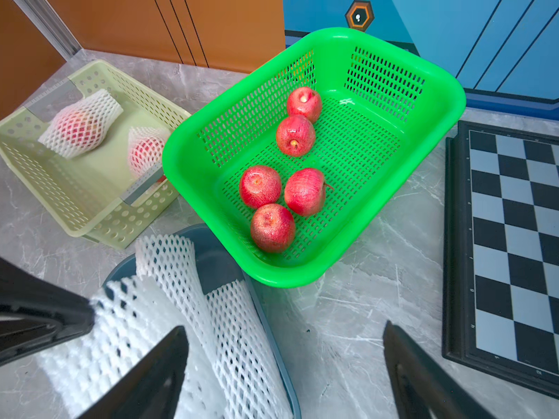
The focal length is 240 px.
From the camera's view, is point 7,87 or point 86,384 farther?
point 7,87

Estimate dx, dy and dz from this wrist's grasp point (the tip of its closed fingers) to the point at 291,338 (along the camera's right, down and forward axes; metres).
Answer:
(0.011, 0.099, 0.194)

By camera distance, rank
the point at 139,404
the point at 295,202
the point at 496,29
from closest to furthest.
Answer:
the point at 139,404 < the point at 295,202 < the point at 496,29

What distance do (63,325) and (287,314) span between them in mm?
222

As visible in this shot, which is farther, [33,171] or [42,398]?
[33,171]

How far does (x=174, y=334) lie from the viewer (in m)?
0.089

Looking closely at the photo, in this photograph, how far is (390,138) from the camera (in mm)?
400

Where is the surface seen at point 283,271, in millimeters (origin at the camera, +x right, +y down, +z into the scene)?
(5, 56, 232)

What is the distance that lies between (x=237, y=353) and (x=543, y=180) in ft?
1.433

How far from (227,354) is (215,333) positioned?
2.4 cm

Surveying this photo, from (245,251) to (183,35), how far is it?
0.534 meters

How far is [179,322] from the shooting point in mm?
203

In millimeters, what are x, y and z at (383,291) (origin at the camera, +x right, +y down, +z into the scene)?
(135, 99, 302)

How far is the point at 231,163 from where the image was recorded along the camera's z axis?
1.320 feet

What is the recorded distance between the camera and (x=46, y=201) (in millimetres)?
311

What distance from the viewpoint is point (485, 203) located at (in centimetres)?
29.8

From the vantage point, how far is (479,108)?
436 mm

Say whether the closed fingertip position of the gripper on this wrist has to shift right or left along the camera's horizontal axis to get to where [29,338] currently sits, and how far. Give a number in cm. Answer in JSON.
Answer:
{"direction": "left", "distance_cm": 13.5}

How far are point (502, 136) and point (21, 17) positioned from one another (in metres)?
1.026

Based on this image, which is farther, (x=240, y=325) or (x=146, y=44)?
(x=146, y=44)

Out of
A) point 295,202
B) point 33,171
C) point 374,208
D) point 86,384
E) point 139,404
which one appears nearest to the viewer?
point 139,404

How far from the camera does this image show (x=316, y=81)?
0.444 m

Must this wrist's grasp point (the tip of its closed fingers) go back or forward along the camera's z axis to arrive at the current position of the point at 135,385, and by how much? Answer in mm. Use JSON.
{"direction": "back", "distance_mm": 28}

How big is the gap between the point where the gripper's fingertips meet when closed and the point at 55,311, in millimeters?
130

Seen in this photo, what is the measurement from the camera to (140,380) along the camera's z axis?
0.229ft

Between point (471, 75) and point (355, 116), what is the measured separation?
210 millimetres

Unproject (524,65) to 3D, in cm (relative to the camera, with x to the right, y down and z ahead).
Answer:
(39.9, -21.8, 36.5)
